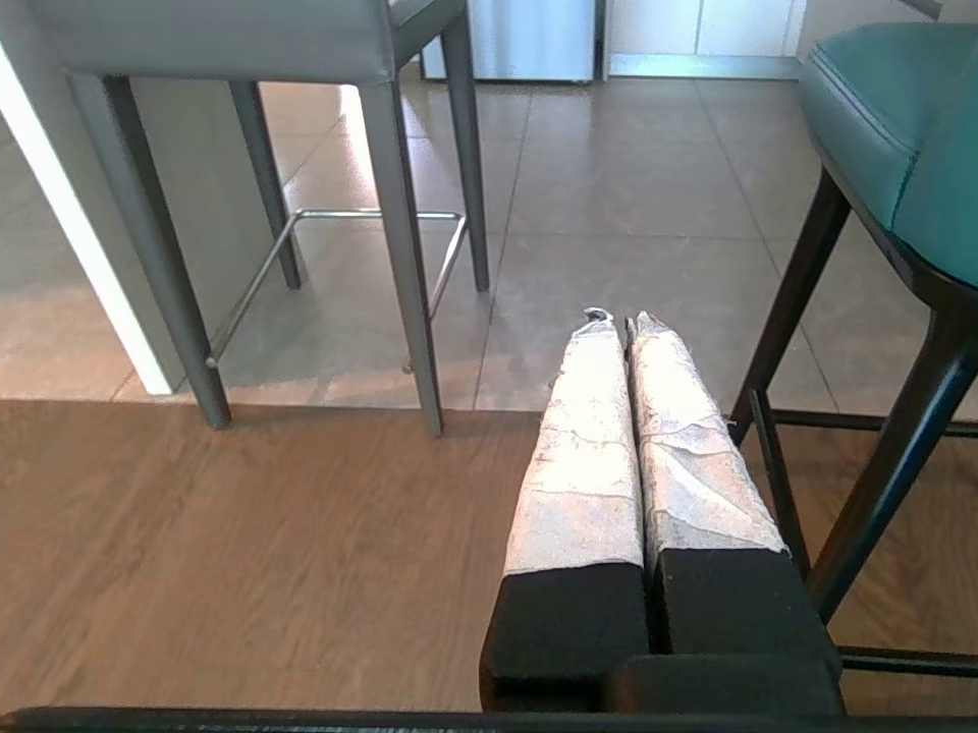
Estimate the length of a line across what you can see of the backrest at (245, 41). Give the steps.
Actual size ~ 37.0 cm
Opposite edges: (47, 41), (391, 41)
Size in the image = 391 - 47 = 344 px
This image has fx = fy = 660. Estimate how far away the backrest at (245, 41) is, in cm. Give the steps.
Depth = focal length * actual size / size in the image = 660 * 37.0 / 344 = 71.0 cm
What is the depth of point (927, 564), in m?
0.875
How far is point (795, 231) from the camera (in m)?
1.576
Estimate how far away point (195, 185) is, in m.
1.135
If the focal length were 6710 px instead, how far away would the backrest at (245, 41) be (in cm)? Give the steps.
Depth = focal length * actual size / size in the image = 6710 * 37.0 / 344 = 721.7 cm
